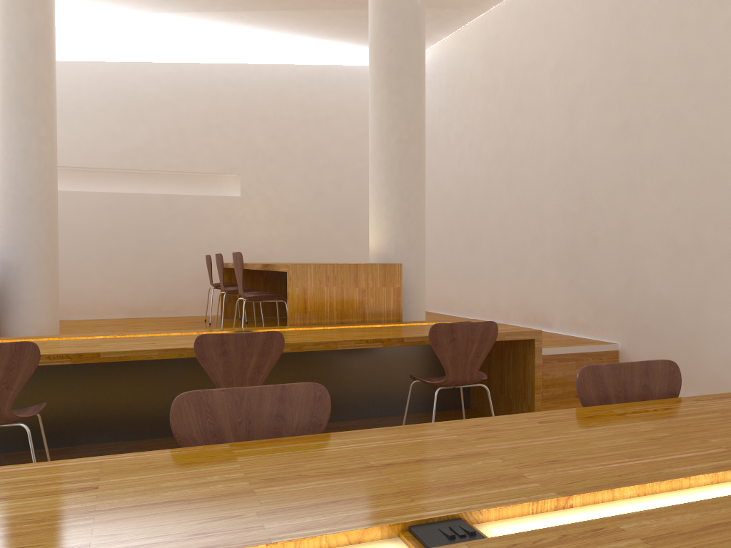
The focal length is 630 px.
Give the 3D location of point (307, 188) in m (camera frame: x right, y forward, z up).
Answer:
(-0.71, 7.67, 1.03)

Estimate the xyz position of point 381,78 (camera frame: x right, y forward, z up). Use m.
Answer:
(0.12, 4.62, 1.43)

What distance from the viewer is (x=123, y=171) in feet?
23.4

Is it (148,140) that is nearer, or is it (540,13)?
(540,13)

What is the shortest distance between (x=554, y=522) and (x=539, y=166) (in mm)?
5009

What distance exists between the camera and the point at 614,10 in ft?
15.7

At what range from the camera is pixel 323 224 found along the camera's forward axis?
7.75 m

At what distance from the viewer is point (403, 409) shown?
411 centimetres

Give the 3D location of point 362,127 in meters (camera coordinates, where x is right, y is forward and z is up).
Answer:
(-0.04, 7.90, 1.83)

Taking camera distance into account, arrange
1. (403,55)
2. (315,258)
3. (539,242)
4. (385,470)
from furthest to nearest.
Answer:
(315,258)
(539,242)
(403,55)
(385,470)

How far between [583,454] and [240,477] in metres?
0.69

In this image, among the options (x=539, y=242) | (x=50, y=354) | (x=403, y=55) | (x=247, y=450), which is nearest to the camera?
(x=247, y=450)

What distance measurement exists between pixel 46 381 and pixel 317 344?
59.1 inches

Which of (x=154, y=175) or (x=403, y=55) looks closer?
(x=403, y=55)

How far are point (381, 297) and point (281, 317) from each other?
3163 mm

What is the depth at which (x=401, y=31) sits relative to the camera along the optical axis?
4579 millimetres

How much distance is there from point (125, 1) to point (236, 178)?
2.20 meters

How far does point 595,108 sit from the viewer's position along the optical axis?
4985 millimetres

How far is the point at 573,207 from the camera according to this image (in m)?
5.24

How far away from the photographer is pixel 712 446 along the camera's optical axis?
135 centimetres

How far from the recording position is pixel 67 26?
269 inches

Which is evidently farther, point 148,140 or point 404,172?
point 148,140

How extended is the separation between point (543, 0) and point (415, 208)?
247 cm
